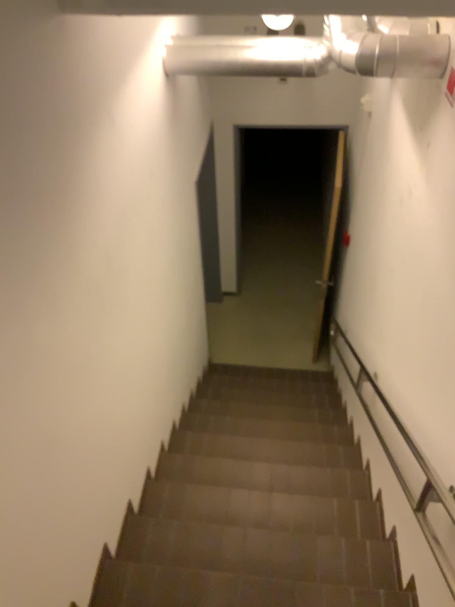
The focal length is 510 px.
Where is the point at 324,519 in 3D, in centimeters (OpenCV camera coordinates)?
(47, 106, 243)

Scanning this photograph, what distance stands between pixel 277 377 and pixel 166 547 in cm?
249

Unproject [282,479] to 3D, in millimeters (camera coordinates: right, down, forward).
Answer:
(303, 991, 2783)

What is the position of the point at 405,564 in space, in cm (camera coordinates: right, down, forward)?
(69, 103, 197)

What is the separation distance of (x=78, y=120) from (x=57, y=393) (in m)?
0.82

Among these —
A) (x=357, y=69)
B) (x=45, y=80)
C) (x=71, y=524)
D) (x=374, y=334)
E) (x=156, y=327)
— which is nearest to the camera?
(x=45, y=80)

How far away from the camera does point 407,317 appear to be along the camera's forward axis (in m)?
2.20

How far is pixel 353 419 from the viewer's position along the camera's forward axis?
3408mm

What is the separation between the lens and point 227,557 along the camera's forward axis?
2.10 metres

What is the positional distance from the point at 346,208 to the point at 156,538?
3.18 m

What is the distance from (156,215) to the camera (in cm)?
256

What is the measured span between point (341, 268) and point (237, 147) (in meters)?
1.49

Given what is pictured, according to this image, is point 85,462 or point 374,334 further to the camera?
point 374,334

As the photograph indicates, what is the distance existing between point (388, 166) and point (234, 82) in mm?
1986

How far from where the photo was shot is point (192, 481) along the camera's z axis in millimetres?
2717

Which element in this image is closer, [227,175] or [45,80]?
[45,80]

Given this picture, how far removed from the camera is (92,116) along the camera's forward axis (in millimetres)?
1670

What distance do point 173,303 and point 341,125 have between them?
8.00 ft

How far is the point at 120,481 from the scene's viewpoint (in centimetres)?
218

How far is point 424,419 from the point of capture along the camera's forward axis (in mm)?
1829

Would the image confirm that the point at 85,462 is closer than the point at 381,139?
Yes

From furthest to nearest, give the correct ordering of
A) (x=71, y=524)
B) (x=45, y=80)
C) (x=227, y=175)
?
(x=227, y=175) → (x=71, y=524) → (x=45, y=80)

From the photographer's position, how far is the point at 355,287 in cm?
380
